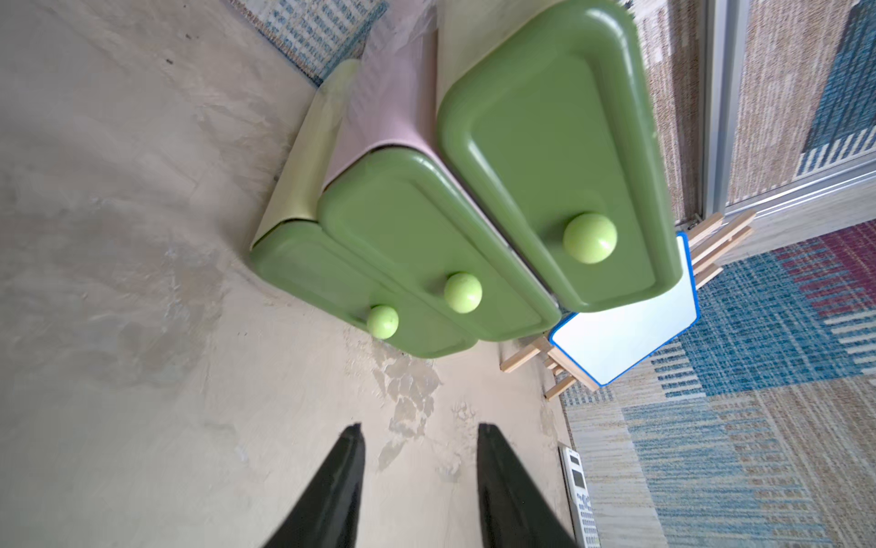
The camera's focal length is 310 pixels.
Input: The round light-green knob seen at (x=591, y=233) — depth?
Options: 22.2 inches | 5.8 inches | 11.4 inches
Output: 5.8 inches
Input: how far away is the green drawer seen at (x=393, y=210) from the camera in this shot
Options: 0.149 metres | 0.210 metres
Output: 0.149 metres
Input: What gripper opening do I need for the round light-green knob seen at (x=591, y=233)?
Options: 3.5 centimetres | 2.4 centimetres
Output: 2.4 centimetres
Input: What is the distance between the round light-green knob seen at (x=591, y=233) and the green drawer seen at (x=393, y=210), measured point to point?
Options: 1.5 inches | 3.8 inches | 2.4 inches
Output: 3.8 inches
